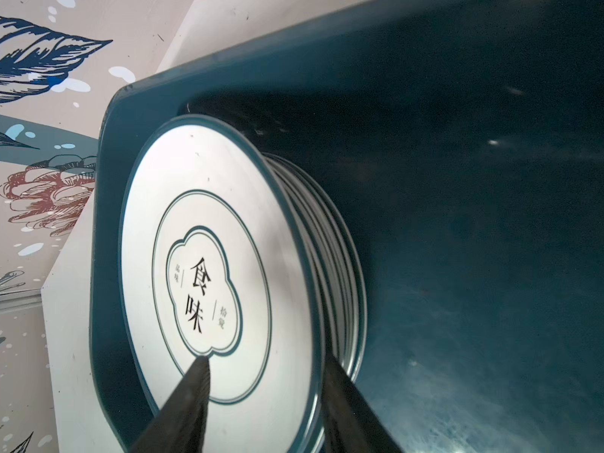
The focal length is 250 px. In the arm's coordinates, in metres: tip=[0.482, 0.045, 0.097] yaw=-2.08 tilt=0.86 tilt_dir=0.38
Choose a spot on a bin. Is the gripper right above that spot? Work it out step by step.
Bin: pixel (492, 196)
Going straight down, the gripper lands at: (287, 352)
Gap right in the image: about 0.066 m
Gap up in the image: about 0.061 m
Image right, in the arm's axes = (cos(yaw), sin(yaw)) = (cos(-2.08), sin(-2.08)) = (-0.487, -0.873)
Image up, in the arm's axes = (-sin(yaw), cos(yaw)) = (0.873, -0.487)
Move = gap right * image right + gap up * image up = 0.066 * (-0.487, -0.873) + 0.061 * (0.873, -0.487) = (0.021, -0.087) m
New position = tip + move = (0.482, 0.045) + (0.021, -0.087) = (0.503, -0.042) m
Length of the move = sqrt(0.021^2 + (-0.087)^2) = 0.089 m
Lined up (within 0.02 m)? 0.089 >= 0.02, so no
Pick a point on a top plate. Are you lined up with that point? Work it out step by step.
Top plate: pixel (218, 275)
Going straight down, the gripper lands at: (287, 352)
Gap right in the image: about -0.047 m
Gap up in the image: about 0.025 m
Image right, in the arm's axes = (cos(yaw), sin(yaw)) = (cos(-2.08), sin(-2.08)) = (-0.487, -0.873)
Image up, in the arm's axes = (-sin(yaw), cos(yaw)) = (0.873, -0.487)
Move = gap right * image right + gap up * image up = -0.047 * (-0.487, -0.873) + 0.025 * (0.873, -0.487) = (0.045, 0.029) m
New position = tip + move = (0.482, 0.045) + (0.045, 0.029) = (0.527, 0.074) m
Length of the move = sqrt(0.045^2 + 0.029^2) = 0.054 m
Lined up (within 0.02 m)? 0.054 >= 0.02, so no
